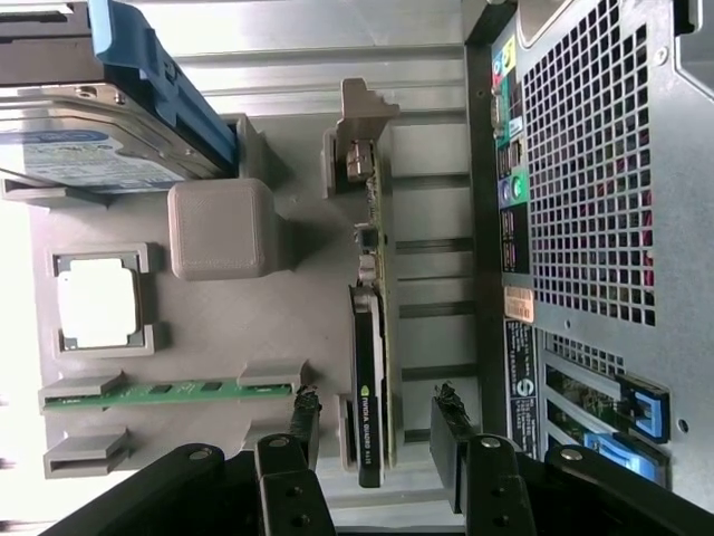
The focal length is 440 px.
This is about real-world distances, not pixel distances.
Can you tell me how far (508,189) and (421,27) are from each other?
4.62 inches

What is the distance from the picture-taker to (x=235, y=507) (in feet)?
0.316

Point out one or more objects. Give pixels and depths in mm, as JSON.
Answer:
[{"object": "grey post", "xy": [219, 229], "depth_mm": 125}, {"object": "gpu", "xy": [372, 386], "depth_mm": 193}]

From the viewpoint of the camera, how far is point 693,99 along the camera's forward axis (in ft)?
0.372

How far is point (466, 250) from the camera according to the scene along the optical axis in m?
0.275

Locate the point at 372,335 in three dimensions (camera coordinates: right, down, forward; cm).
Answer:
(0.7, 2.7, 19.2)

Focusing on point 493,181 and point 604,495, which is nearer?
point 604,495

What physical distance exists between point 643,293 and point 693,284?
0.021 meters

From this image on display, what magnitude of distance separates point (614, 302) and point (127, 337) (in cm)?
24.3

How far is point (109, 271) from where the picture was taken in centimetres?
24.7

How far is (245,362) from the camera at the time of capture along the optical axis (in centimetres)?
26.7

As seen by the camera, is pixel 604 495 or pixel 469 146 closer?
pixel 604 495

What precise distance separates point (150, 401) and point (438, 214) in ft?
0.649

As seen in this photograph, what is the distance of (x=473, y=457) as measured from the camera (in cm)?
9.6

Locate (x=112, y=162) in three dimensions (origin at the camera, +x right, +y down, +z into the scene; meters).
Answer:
(-0.103, -0.047, 0.184)

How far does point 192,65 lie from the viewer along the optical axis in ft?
0.872

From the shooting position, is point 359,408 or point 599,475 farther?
point 359,408

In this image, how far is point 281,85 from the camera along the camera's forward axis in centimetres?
26.8
